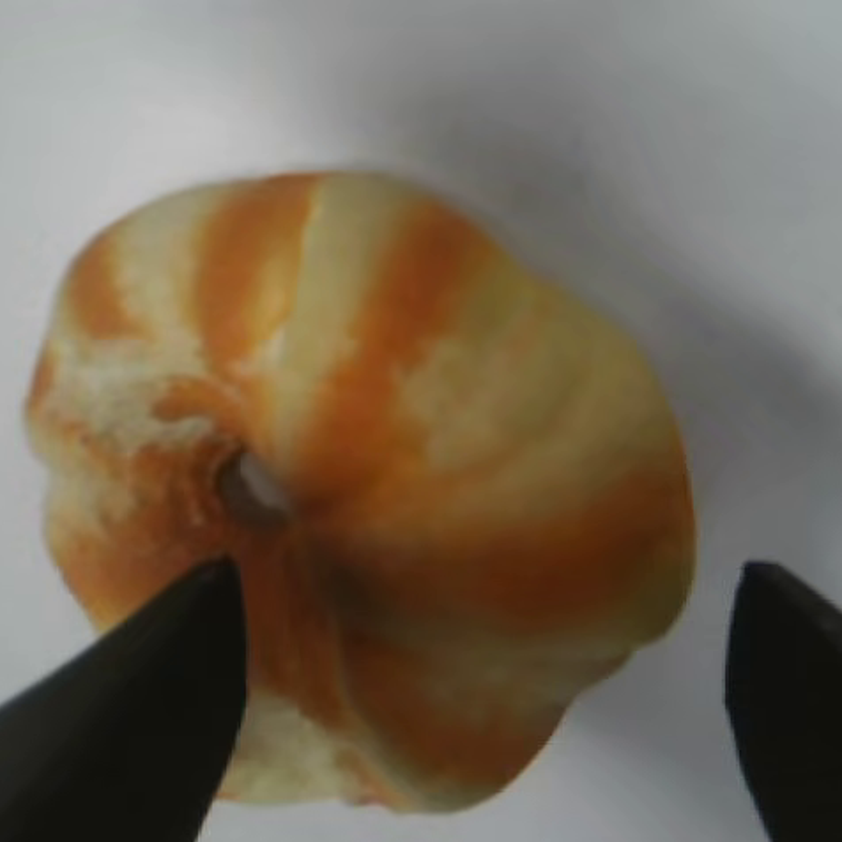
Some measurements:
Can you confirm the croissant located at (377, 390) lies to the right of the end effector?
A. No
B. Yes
A. No

